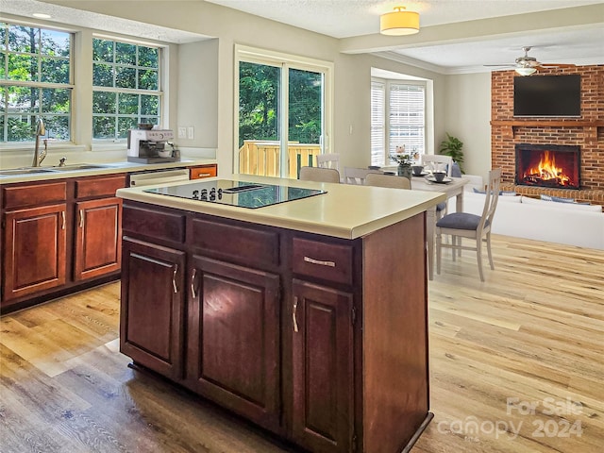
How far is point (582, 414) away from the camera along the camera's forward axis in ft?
6.82

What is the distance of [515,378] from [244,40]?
398 centimetres

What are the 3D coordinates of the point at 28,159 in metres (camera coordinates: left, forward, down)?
(2.23, 3.83, -0.55)

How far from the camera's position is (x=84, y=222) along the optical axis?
3.54 metres

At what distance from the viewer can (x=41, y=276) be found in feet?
10.9

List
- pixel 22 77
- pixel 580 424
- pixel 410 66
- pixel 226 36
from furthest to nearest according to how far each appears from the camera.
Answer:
1. pixel 410 66
2. pixel 226 36
3. pixel 22 77
4. pixel 580 424

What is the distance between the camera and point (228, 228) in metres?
1.88

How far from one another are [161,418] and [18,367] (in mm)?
992

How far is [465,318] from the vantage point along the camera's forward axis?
124 inches

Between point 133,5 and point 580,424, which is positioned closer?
point 580,424

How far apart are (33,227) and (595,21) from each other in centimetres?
516

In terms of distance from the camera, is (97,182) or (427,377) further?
(97,182)

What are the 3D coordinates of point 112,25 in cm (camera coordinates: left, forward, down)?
(163, 404, -173)

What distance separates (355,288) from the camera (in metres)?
1.53

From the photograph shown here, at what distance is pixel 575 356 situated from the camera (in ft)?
8.60

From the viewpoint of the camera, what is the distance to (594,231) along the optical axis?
15.9 feet

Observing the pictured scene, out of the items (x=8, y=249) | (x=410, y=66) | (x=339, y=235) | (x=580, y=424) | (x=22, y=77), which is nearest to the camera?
(x=339, y=235)

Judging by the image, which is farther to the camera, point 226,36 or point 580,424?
point 226,36

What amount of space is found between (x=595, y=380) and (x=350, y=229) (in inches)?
69.9

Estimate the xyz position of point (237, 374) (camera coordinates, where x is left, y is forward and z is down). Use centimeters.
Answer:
(26, 192, 61)

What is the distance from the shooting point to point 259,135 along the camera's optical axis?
209 inches

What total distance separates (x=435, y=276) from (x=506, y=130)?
5.98 meters

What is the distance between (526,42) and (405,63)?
186 cm
